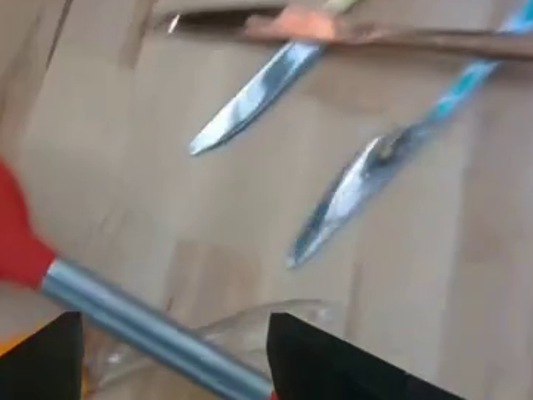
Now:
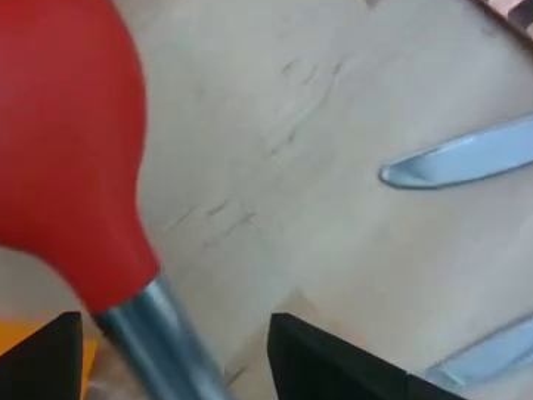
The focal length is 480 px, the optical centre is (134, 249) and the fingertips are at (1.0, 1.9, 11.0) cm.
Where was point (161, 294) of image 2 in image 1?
[73, 264]
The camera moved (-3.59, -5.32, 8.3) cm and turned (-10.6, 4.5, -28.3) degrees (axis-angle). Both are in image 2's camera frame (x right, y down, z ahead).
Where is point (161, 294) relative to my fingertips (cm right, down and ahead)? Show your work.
Match in image 1: (73, 264)
Lens distortion: small
Corrected for the turn = (73, 264) rotated by (10.6, -4.5, 28.3) degrees = (56, 137)
Disparity in y = 137 - 294 = -157 px
Pixels from centre = 137 - 249 = -112 px
Depth = (focal length × move down - pixels from centre × move ahead) / disparity = (480 × (-5.32) - (-112) × 8.3) / (-157) = (-2553.6 - (-929.6)) / (-157) = -1624 / (-157) = 10.3 cm
Right of the camera = (x - centre x) × depth / focal length = (161 - 134) × 10.3 / 480 = 0.6 cm
Down from the camera = (y - centre y) × depth / focal length = (294 - 249) × 10.3 / 480 = 1.0 cm
From the fingertips = (right, down, depth) - fingertips = (0.6, 1.0, 10.3) - (1.0, 1.9, 11.0) = (-0.4, -0.9, -0.7) cm
Between the fingers? maybe
